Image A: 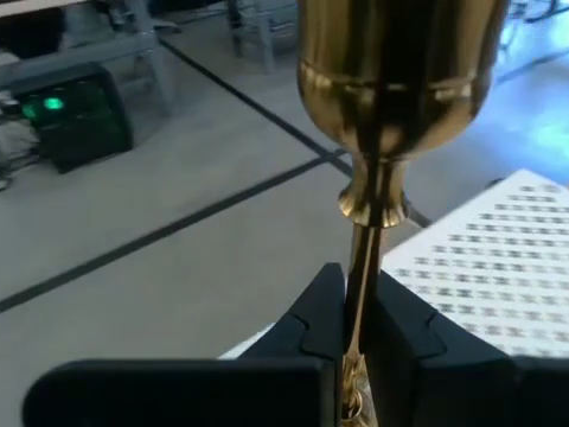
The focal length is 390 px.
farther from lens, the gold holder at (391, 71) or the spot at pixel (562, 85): The spot at pixel (562, 85)
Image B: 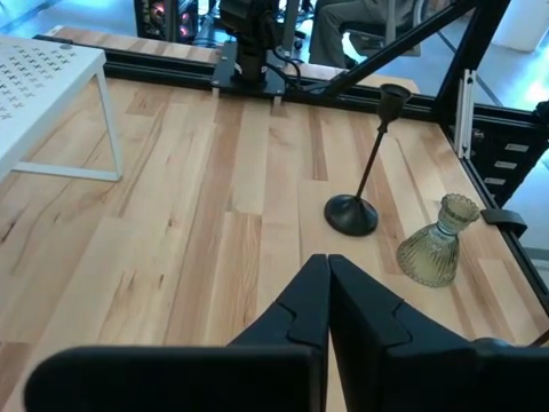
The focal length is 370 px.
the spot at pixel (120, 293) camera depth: 0.4 m
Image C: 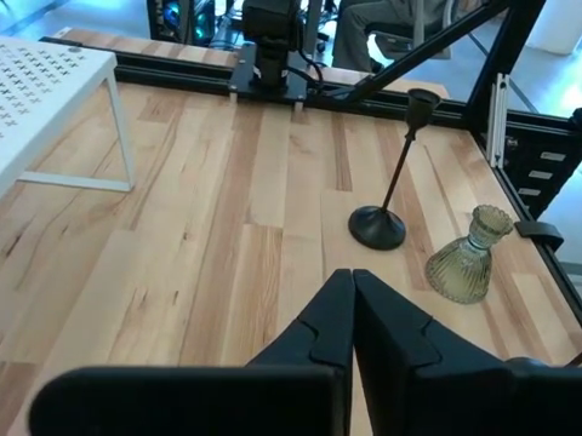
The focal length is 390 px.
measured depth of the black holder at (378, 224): 0.5 m
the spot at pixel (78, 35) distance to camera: 0.8 m
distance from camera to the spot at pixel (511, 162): 0.7 m
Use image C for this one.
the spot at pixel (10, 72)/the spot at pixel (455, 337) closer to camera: The spot at pixel (455, 337)
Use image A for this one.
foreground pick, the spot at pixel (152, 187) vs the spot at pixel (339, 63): The spot at pixel (339, 63)
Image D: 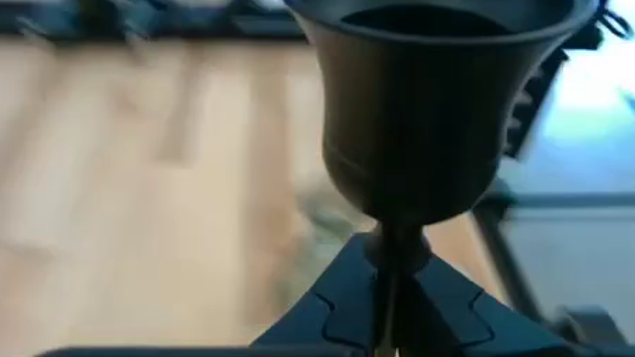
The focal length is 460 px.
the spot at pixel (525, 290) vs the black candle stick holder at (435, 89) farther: The spot at pixel (525, 290)
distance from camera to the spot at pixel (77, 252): 0.3 m
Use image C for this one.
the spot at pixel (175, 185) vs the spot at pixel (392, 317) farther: The spot at pixel (175, 185)
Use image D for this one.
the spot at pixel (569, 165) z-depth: 1.9 m
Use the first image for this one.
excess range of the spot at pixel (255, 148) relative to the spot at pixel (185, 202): 0.3 m
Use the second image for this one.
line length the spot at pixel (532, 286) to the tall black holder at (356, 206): 0.2 m
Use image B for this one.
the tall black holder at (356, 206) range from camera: 0.5 m
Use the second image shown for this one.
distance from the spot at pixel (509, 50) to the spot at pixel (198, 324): 5.1 m
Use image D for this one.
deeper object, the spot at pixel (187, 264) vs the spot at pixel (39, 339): The spot at pixel (187, 264)
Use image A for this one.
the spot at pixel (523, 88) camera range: 2.6 m
